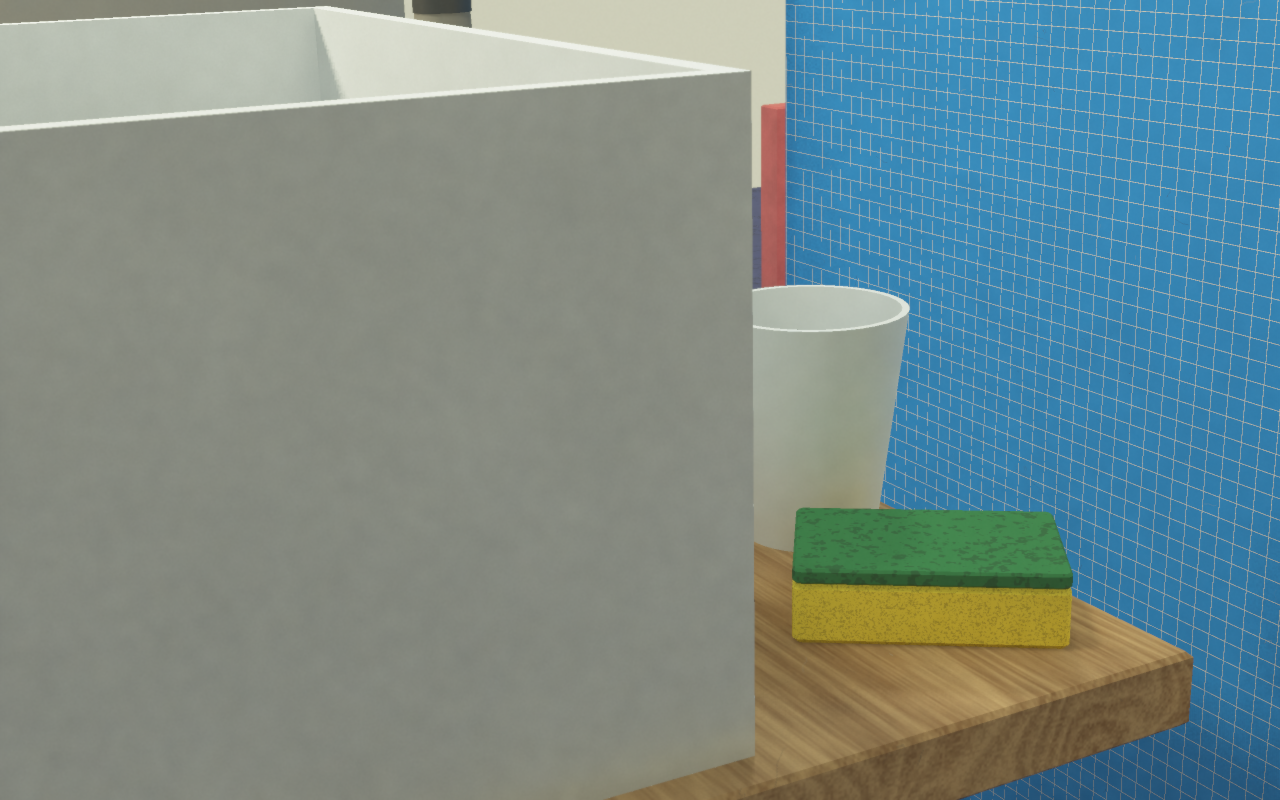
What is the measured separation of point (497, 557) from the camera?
19.10 inches

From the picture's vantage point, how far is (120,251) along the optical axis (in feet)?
1.359

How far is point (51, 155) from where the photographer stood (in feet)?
1.317

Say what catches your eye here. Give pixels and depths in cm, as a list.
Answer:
- sponge [930,578]: 61.4 cm

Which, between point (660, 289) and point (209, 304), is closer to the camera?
point (209, 304)

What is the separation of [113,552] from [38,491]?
25mm

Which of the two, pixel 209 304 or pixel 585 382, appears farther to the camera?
pixel 585 382

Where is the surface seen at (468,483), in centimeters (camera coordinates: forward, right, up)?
(47.5, -4.8, -2.4)

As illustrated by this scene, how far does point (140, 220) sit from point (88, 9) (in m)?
0.783

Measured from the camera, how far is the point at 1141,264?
109.5 cm

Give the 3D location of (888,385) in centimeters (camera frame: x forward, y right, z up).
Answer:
(69.9, 10.3, 0.6)

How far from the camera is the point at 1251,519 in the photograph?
3.434 feet

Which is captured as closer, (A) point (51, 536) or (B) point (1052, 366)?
(A) point (51, 536)

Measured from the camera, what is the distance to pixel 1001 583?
24.09 inches

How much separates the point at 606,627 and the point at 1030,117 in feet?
2.498

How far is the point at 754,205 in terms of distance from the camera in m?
5.728

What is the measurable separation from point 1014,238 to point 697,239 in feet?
2.480

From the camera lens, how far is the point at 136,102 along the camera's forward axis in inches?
30.92
